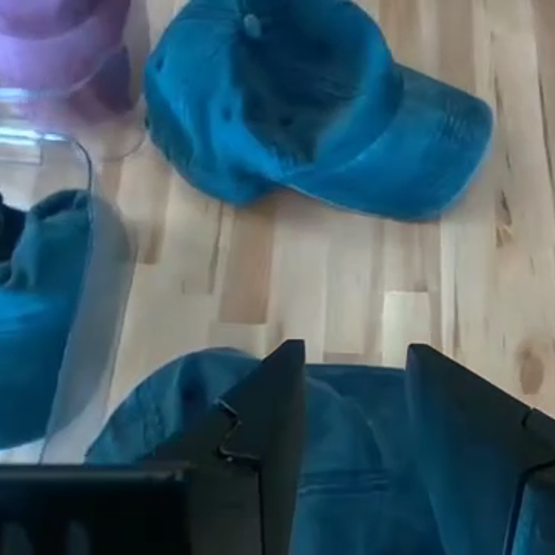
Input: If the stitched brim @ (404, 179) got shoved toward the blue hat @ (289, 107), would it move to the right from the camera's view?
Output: no
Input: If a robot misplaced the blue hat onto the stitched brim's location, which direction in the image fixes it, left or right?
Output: left
